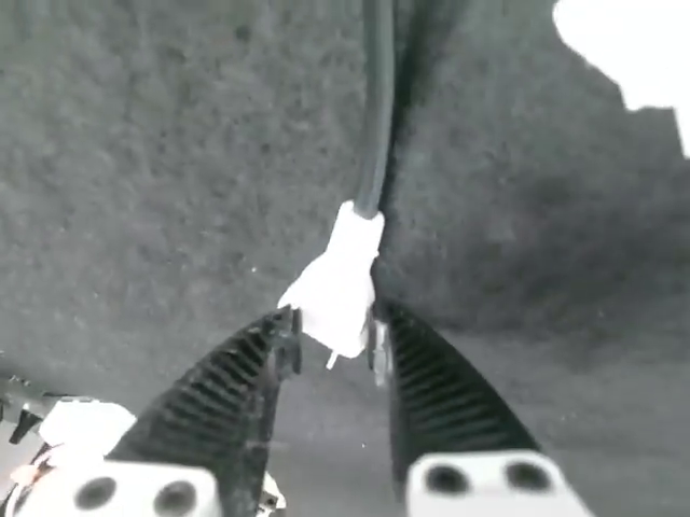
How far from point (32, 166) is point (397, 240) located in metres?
0.09

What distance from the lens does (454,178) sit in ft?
0.30

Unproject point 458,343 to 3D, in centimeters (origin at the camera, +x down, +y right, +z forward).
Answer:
(2.2, 2.7, 12.6)

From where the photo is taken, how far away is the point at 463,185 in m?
0.09

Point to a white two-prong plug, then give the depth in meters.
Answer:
[336,289], 0.118 meters

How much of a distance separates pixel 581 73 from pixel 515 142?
1.4 cm

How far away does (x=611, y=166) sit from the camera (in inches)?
3.15

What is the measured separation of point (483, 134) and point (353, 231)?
0.113 feet

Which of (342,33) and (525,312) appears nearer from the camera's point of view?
(342,33)

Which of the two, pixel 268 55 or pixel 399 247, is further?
pixel 399 247

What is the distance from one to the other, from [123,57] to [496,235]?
78 millimetres

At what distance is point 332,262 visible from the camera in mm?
113

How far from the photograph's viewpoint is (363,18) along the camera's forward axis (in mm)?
74

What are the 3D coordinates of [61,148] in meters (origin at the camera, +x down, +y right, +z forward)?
(-0.025, -0.066, 0.111)

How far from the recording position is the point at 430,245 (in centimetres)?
10.4

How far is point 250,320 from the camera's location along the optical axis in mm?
144

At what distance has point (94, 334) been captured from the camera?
0.587ft
